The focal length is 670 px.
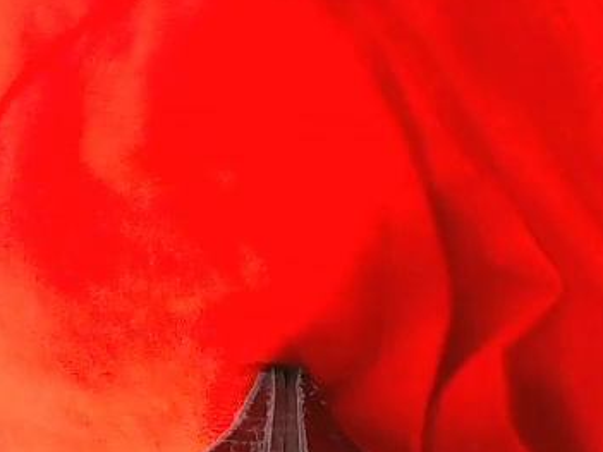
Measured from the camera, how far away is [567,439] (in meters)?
0.131

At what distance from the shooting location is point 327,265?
132 millimetres

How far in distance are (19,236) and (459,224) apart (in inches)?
3.70

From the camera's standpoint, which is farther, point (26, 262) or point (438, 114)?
point (26, 262)

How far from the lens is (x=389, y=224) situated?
13.0cm

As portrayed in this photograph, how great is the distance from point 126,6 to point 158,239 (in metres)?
0.046

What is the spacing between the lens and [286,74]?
0.425 ft

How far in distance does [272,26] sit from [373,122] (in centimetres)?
2.6

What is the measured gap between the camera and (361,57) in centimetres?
12.6

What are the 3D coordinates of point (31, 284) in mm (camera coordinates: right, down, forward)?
(-61, 13, 151)

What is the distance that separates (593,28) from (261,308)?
7.9 cm

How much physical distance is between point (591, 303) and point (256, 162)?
7.0 cm

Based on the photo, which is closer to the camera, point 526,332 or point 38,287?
point 526,332

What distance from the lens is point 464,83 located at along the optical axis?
0.124 metres

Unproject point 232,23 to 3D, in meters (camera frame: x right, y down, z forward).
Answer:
(-0.013, -0.037, 0.128)

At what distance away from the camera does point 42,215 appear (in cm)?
14.5

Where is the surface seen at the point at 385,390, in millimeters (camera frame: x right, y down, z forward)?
(18, 34, 138)

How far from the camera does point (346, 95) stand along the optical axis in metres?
0.128

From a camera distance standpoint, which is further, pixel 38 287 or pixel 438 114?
pixel 38 287

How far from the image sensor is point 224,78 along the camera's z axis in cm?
13.1

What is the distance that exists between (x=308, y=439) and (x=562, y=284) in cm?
6.0
